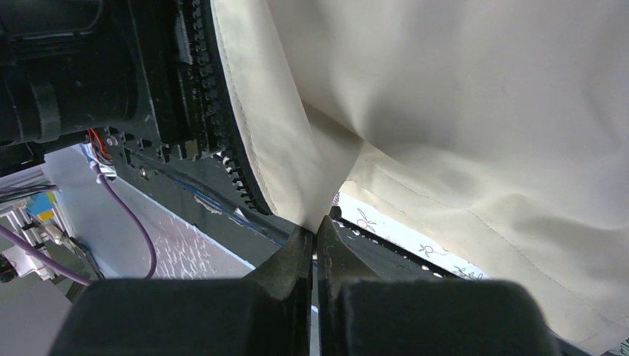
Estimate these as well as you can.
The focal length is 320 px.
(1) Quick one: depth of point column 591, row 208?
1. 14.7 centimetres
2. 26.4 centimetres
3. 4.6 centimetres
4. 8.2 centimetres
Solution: 1
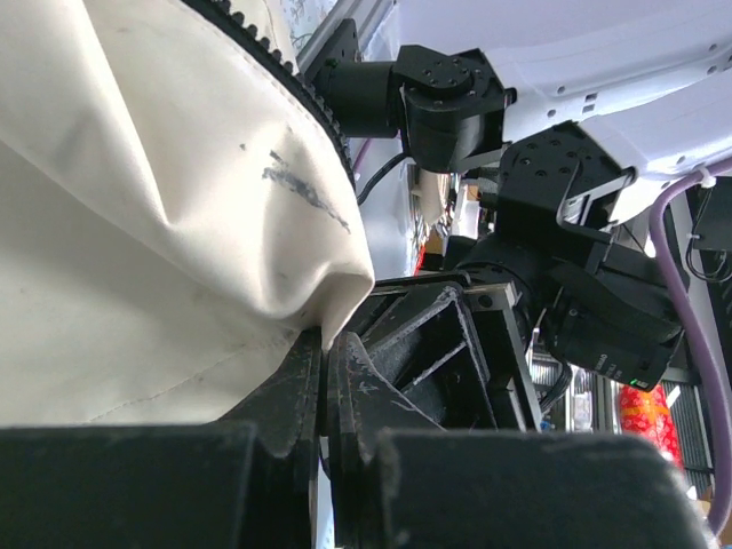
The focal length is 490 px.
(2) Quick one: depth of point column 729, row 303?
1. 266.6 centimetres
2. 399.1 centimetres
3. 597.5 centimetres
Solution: 2
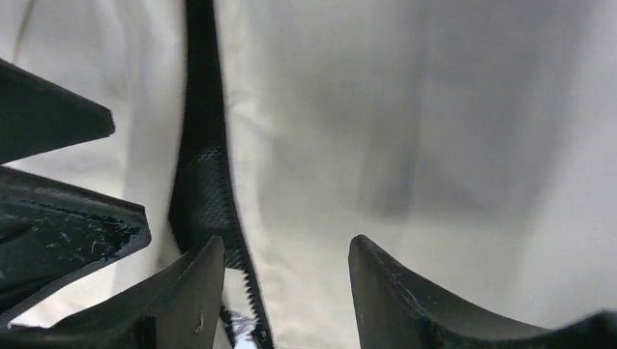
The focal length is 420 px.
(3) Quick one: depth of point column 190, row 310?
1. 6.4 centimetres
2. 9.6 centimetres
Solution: 2
